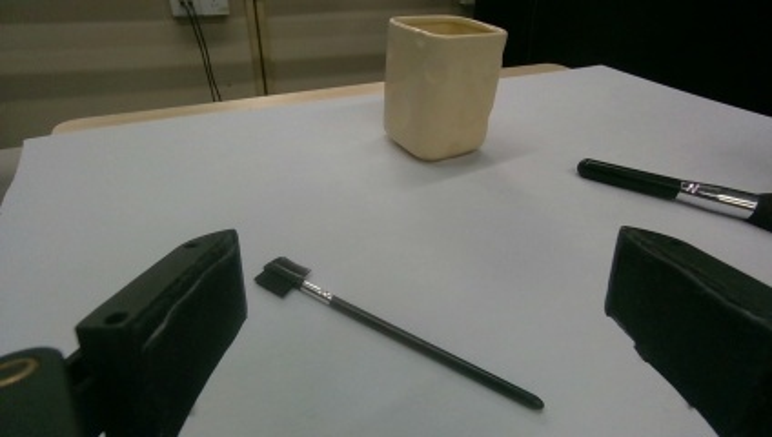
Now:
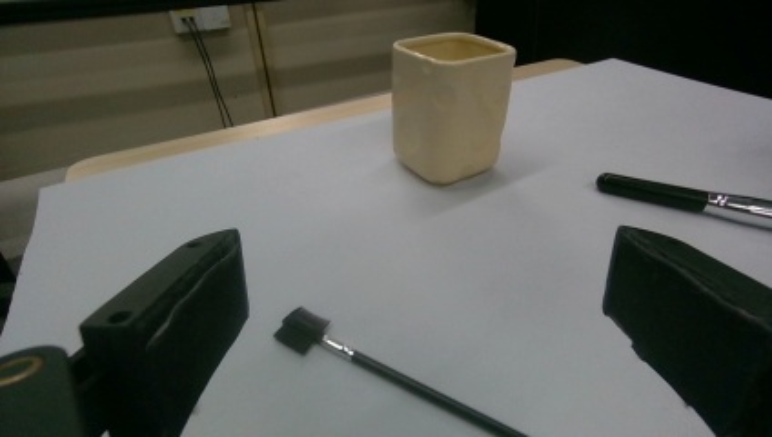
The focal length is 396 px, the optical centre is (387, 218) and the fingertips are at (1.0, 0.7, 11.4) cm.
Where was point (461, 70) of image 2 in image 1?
[454, 44]
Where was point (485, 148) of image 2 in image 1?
[472, 126]
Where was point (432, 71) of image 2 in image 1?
[426, 45]
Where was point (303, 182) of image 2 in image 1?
[293, 151]
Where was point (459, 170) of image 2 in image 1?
[446, 147]
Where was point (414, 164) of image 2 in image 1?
[403, 140]
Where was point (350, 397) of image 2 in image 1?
[327, 336]
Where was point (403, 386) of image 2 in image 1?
[381, 330]
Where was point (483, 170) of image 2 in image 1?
[469, 150]
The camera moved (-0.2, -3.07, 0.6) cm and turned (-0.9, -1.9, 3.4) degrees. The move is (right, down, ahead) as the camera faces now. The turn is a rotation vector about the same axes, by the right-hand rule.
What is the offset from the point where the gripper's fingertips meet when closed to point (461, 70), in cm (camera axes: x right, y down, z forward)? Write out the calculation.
Match in image 1: (454, 44)
Lens distortion: small
With the camera's turn undone = (454, 44) rotated by (0.9, 1.9, -3.4) degrees = (457, 31)
Shift in y = 31 - 70 = -39 px
Pixels from centre = 31 - 218 = -187 px
Depth = (focal length * move down - pixels from centre * move ahead) / shift = (396 * (-3.07) - (-187) * 0.6) / (-39) = (-1215.72 - (-112.2)) / (-39) = -1103.52 / (-39) = 28.3 cm
Right of the camera = (x - centre x) * depth / focal length = (461 - 387) * 28.3 / 396 = 5.3 cm
Down from the camera = (y - centre y) * depth / focal length = (70 - 218) * 28.3 / 396 = -10.6 cm
Offset = (right, down, depth) - fingertips = (5.3, -10.6, 28.3) - (1.0, 0.7, 11.4) = (4.3, -11.3, 16.9) cm
If I closed now, would that point be between the fingertips? no
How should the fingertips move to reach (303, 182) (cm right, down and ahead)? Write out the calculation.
Match in image 1: (293, 151)
Lens distortion: small
With the camera's turn undone = (293, 151) rotated by (0.9, 1.9, -3.4) degrees = (303, 150)
Shift in y = 150 - 182 = -32 px
Pixels from centre = 150 - 218 = -68 px
Depth = (focal length * move down - pixels from centre * move ahead) / shift = (396 * (-3.07) - (-68) * 0.6) / (-32) = (-1215.72 - (-40.8)) / (-32) = -1174.92 / (-32) = 36.7 cm
Right of the camera = (x - centre x) * depth / focal length = (303 - 387) * 36.7 / 396 = -7.8 cm
Down from the camera = (y - centre y) * depth / focal length = (182 - 218) * 36.7 / 396 = -3.3 cm
Offset = (right, down, depth) - fingertips = (-7.8, -3.3, 36.7) - (1.0, 0.7, 11.4) = (-8.8, -4.0, 25.3) cm
If I closed now, would that point be between the fingertips? no
